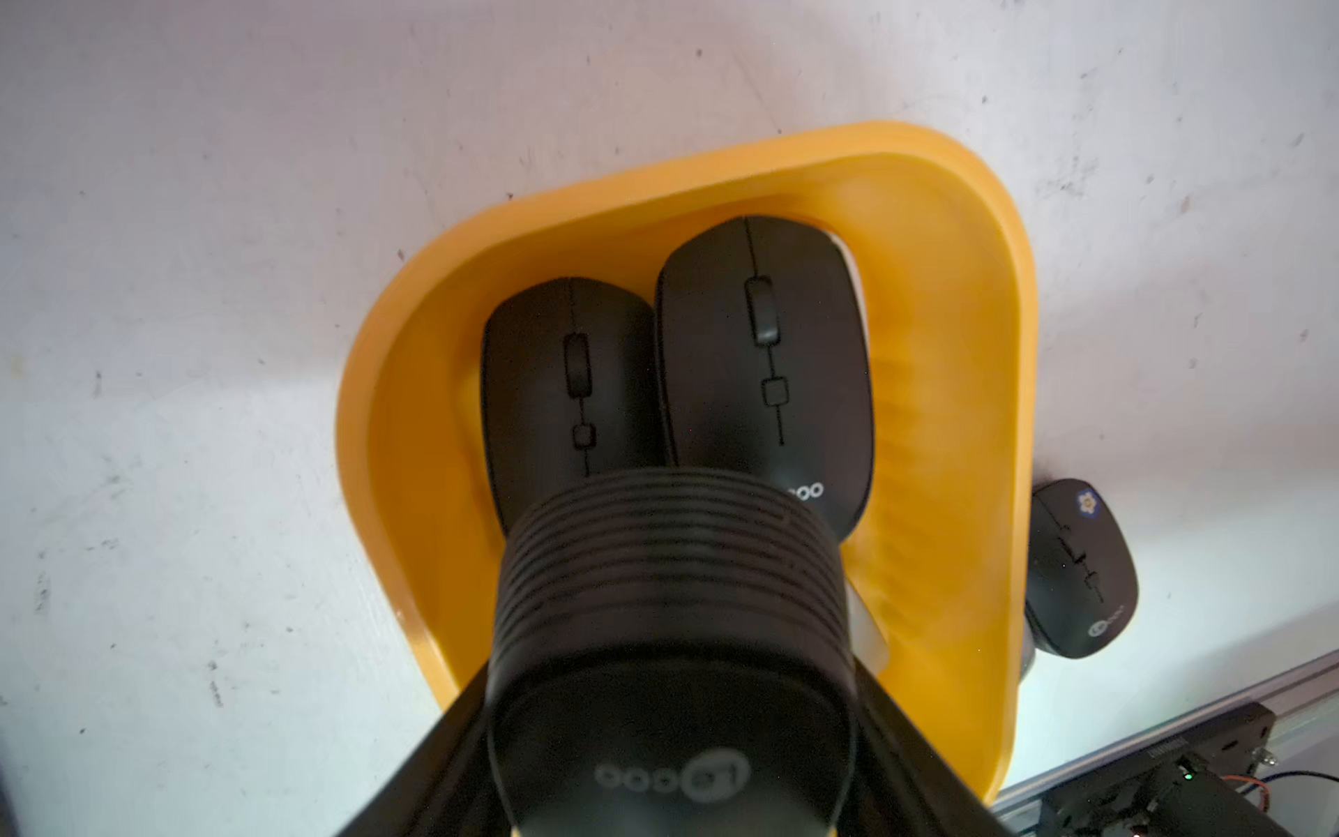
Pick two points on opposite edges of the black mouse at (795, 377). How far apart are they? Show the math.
Actual size ≈ 5.4 cm
Endpoints: (661, 390), (868, 371)
Size in pixels = √((868 − 661)² + (390 − 371)²) = 208 px
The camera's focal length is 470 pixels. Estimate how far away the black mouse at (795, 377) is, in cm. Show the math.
Distance from the camera = focal length × actual size / size in pixels = 470 × 5.4 / 208 = 12.2 cm
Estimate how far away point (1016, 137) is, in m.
0.174
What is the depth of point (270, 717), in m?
0.168
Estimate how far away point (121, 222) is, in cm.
12.1
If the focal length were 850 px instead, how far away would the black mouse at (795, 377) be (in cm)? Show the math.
Distance from the camera = focal length × actual size / size in pixels = 850 × 5.4 / 208 = 22.1 cm
